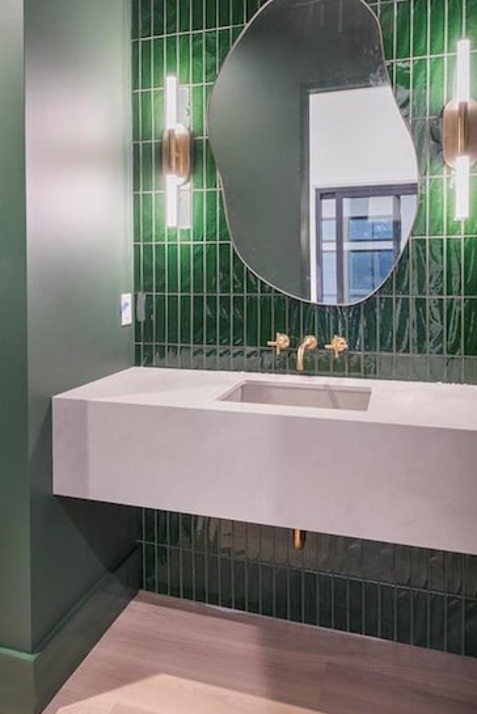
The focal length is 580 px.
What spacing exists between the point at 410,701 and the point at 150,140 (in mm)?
1954

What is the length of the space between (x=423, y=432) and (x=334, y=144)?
0.99 m

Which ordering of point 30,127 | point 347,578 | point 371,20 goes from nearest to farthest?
point 30,127 → point 371,20 → point 347,578

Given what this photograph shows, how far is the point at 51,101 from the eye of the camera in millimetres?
1557

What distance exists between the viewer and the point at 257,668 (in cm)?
194

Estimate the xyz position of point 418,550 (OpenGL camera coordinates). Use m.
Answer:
(0.57, -0.60, -2.00)

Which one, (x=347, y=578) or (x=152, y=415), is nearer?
(x=152, y=415)

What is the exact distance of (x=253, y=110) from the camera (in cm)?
195

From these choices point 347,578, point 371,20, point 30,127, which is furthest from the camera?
point 347,578

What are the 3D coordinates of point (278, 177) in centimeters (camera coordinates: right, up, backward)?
(14, 63, -195)

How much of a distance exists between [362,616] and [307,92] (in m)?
1.76

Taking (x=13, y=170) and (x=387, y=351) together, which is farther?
(x=387, y=351)

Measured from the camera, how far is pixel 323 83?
186 cm

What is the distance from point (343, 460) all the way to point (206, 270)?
90cm

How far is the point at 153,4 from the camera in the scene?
77.3 inches

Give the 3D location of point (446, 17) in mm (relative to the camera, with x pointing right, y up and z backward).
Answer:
(646, 1060, -1717)

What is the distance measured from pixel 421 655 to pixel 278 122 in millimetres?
1785

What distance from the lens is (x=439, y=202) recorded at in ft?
6.01

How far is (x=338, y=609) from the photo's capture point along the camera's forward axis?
6.96 feet

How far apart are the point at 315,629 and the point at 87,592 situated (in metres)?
0.78

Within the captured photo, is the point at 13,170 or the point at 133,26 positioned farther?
the point at 133,26

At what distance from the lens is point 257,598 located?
7.22 ft

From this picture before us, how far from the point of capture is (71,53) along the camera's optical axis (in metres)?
1.64
